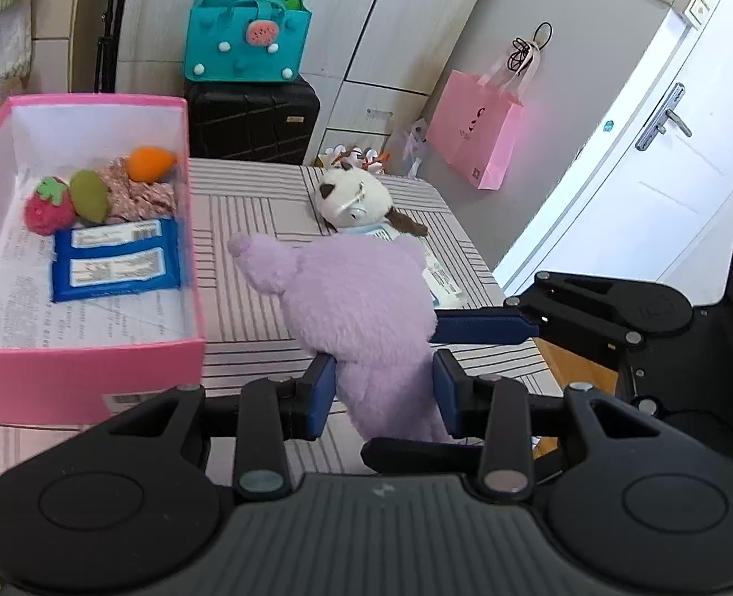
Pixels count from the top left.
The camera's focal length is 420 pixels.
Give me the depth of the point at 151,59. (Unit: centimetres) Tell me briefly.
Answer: The distance from the camera to the point at 151,59 is 88.8 cm.
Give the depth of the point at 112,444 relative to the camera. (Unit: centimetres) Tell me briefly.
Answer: In camera coordinates, the point at 112,444 has a depth of 6.5 cm.
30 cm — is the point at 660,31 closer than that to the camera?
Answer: no
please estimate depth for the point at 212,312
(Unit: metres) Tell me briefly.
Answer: The z-distance from the camera to the point at 212,312 is 0.360 m.
